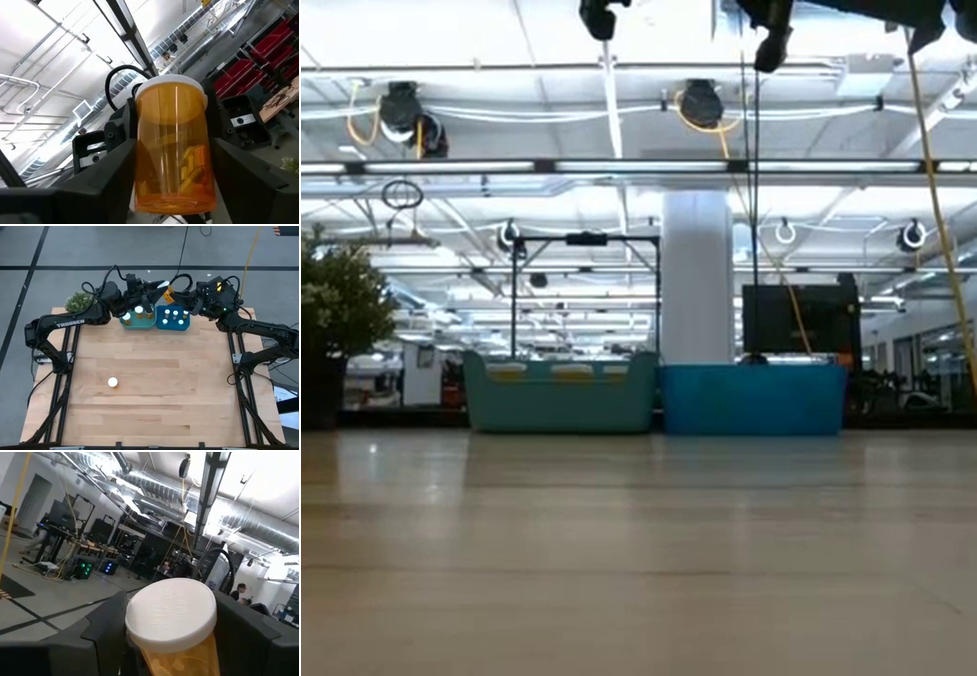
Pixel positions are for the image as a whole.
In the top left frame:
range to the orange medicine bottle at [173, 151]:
9 centimeters.
